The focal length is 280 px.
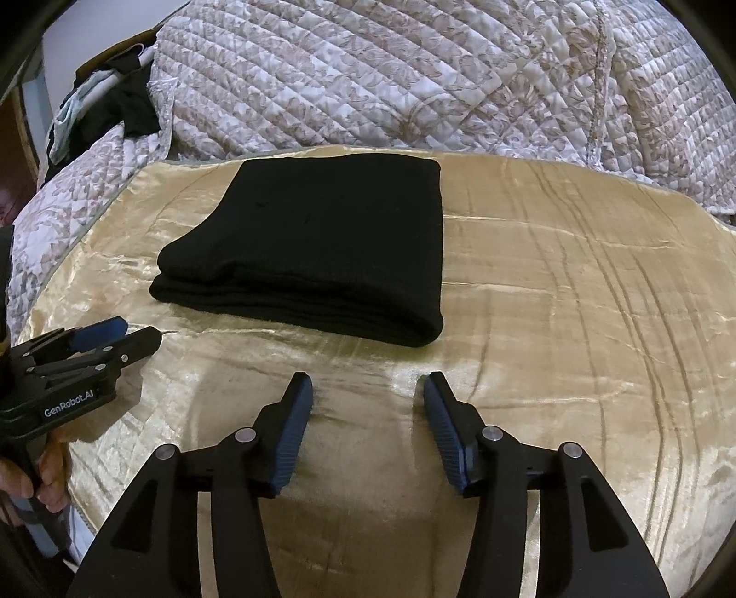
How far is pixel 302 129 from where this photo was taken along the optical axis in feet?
1.191

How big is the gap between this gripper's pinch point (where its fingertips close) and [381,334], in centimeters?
2.5

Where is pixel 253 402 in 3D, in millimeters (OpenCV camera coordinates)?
(-52, 43, 118)

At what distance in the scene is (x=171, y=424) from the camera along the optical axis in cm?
11.2

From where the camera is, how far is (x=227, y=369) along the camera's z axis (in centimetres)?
13.2

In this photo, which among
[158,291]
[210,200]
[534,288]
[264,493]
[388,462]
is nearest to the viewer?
[264,493]

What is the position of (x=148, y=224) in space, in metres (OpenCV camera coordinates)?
(-0.290, -0.112, 0.282)

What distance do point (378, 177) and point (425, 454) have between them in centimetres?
18.4

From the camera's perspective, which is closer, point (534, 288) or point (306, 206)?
point (534, 288)

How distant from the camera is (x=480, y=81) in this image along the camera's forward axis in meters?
0.253

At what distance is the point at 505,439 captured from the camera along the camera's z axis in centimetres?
7.0

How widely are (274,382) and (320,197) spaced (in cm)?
12.7

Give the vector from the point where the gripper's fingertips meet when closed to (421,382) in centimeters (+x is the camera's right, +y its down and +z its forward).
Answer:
(2.3, -0.5, -1.2)

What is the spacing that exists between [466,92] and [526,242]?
25.5 cm

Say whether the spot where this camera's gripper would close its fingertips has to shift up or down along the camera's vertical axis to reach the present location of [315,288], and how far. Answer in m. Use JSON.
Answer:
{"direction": "up", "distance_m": 0.046}

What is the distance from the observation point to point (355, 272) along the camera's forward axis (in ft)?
0.420

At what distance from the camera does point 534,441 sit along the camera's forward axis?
89 mm

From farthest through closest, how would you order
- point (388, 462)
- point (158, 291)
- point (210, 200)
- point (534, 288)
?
point (210, 200) > point (158, 291) > point (534, 288) > point (388, 462)

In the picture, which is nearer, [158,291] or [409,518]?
[409,518]

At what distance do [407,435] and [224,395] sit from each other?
0.289 feet

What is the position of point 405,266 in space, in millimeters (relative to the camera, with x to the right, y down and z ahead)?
(19, -20, 132)

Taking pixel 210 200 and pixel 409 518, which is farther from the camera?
pixel 210 200

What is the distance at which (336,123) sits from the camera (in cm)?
35.0

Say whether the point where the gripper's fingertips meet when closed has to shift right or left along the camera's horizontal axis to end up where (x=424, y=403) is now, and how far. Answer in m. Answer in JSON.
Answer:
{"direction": "right", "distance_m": 0.023}

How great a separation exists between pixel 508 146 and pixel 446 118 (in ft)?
0.328

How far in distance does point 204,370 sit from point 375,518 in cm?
11.2

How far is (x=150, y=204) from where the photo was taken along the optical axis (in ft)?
1.049
